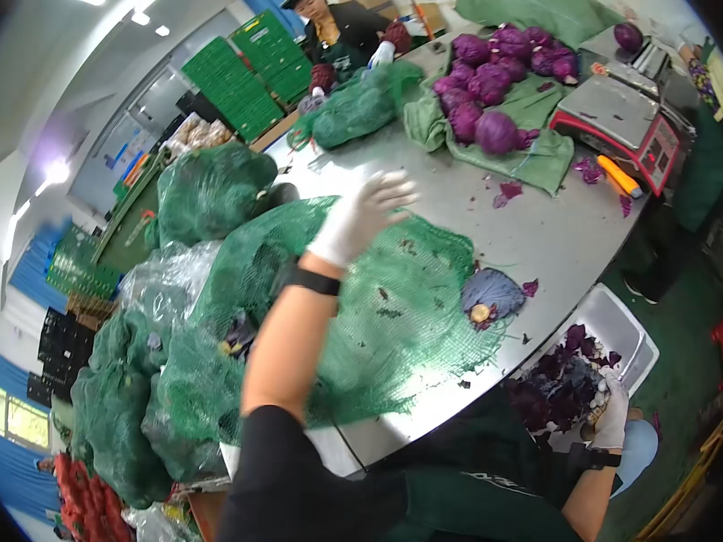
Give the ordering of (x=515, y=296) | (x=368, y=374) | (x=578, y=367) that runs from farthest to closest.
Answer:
(x=578, y=367), (x=368, y=374), (x=515, y=296)

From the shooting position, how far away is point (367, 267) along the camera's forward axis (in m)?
0.595

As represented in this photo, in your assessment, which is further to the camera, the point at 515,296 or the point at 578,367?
the point at 578,367

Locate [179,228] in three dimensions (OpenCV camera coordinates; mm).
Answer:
(-585, -137, 752)

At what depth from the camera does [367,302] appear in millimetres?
552

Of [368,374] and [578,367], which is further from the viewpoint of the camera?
[578,367]

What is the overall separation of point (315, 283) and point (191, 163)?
678 mm

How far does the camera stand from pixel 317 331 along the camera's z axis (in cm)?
33.1

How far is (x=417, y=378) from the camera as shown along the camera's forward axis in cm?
43.3

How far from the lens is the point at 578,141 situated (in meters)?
0.467

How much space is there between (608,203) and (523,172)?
0.213 meters

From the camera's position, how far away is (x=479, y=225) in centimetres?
52.3

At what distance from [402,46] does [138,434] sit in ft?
6.254

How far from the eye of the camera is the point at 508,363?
1.249 feet

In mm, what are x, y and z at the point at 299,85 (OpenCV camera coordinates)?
(-532, -1613, 1981)

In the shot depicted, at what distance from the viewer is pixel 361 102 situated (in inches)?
30.77

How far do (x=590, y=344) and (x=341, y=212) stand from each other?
1.259m

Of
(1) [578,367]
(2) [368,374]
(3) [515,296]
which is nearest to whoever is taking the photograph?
(3) [515,296]

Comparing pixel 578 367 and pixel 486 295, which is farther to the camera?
pixel 578 367

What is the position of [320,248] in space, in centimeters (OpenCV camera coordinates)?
(-4.9, -2.7, 33.4)

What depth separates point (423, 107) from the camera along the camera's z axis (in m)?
0.650

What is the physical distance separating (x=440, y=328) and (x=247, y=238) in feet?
1.639

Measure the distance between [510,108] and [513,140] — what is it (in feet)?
0.661
